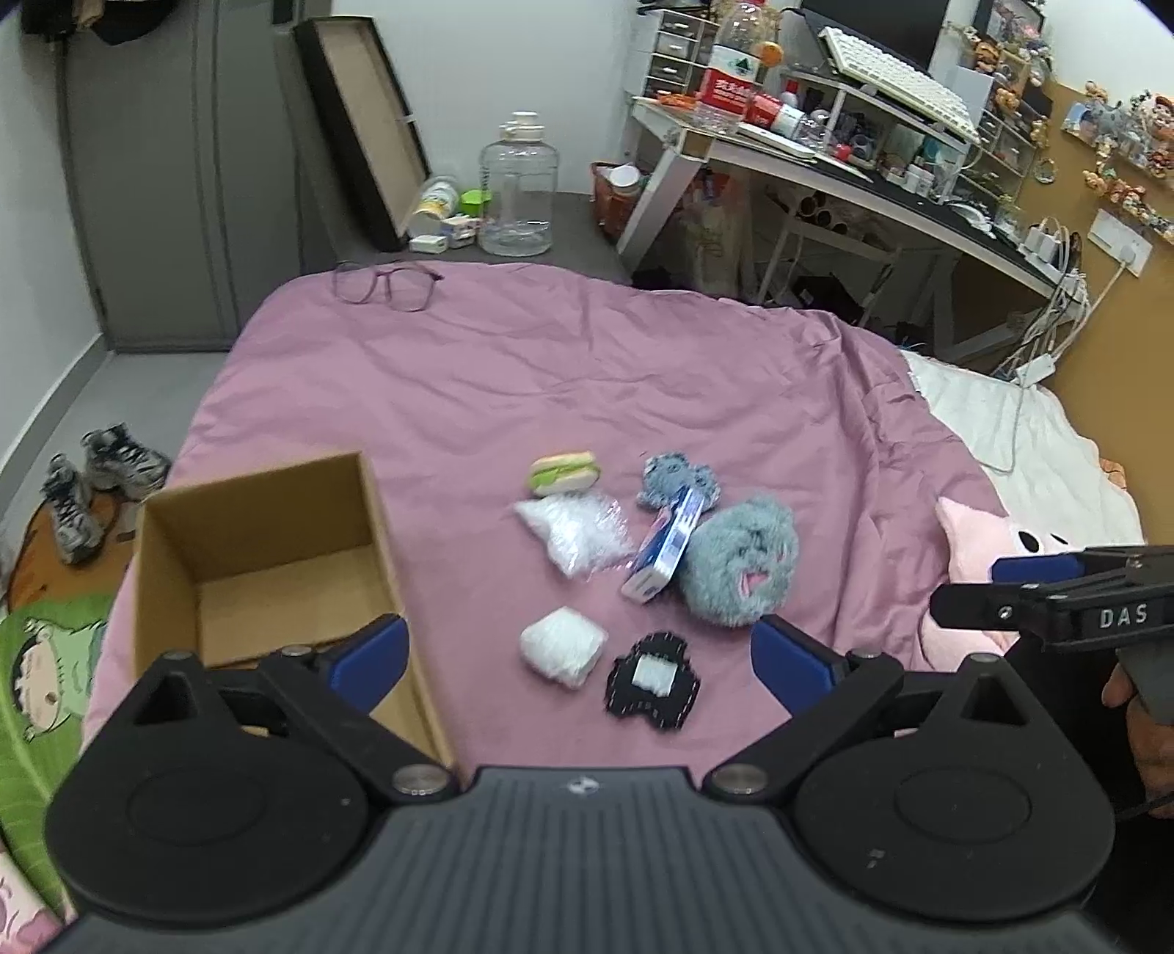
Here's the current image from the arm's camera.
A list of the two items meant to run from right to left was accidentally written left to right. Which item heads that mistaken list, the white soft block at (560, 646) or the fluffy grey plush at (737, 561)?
The white soft block.
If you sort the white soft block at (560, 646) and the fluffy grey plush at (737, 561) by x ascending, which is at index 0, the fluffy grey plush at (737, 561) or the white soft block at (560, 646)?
The white soft block.
